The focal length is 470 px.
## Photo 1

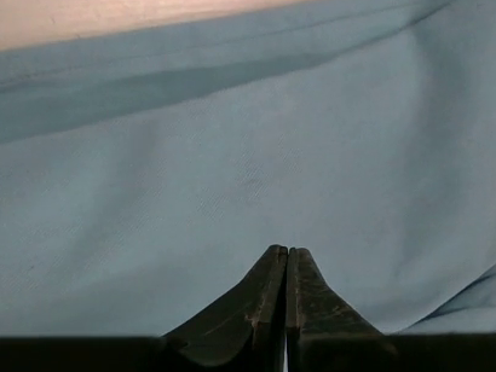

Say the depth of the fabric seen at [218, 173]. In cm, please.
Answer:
24.5
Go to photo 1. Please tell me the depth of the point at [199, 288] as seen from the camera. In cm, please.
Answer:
24.3
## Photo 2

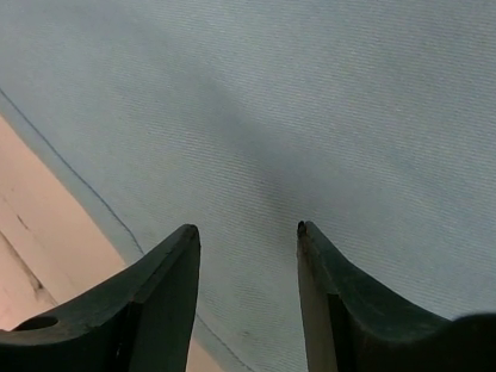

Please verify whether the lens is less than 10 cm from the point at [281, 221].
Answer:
no
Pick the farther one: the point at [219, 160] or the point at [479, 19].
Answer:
point at [219, 160]
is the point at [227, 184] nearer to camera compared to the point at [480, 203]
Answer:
no
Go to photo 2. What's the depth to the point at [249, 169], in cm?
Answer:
21.8
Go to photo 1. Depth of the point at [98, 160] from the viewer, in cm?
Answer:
22.6
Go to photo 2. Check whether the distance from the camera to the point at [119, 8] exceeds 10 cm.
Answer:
yes
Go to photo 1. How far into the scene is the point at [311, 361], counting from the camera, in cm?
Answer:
3.2
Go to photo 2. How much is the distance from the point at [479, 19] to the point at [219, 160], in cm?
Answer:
12.4
